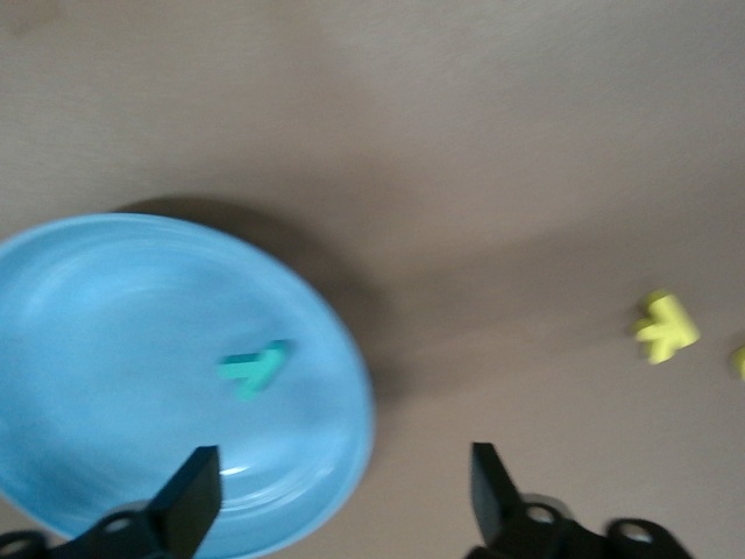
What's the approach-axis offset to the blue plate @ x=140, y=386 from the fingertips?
6.4 cm.

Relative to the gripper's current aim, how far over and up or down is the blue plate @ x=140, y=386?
11.0 cm to the left; 0.5 cm up.

